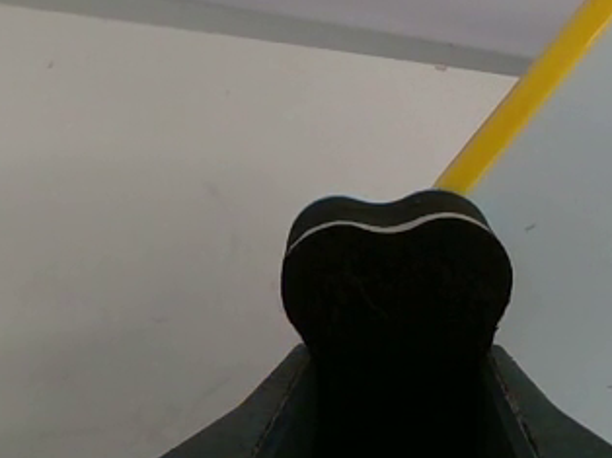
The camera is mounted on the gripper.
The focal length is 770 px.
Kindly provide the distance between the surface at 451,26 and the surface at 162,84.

21.7 cm

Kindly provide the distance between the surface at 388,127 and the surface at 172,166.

13.3 cm

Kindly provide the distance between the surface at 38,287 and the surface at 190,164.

9.0 cm

